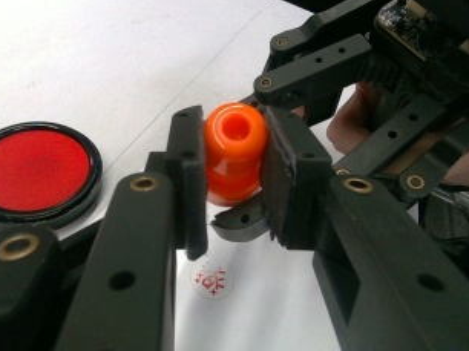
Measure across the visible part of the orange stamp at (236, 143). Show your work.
Physical span ~ 3.4 cm
Opposite edges: (236, 103), (236, 204)
Span in the image = 204 - 103 = 101 px
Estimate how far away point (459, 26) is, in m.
0.107
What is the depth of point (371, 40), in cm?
13.6
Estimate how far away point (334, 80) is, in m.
0.139
